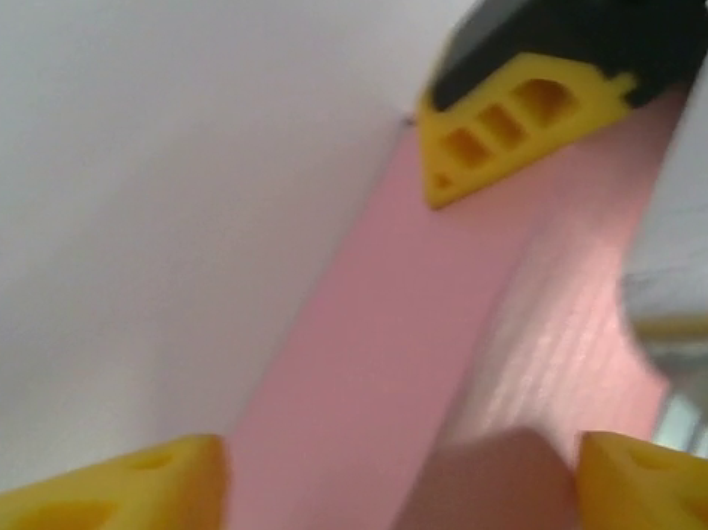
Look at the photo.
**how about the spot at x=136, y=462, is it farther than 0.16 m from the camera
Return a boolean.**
False

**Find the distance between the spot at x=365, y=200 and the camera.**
Approx. 0.195 m.

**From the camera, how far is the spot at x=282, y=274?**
Approx. 0.179 m.

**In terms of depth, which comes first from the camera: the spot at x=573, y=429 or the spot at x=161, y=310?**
The spot at x=573, y=429.

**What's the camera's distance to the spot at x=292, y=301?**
Approx. 0.180 m.

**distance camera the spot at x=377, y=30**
Approx. 0.204 m.

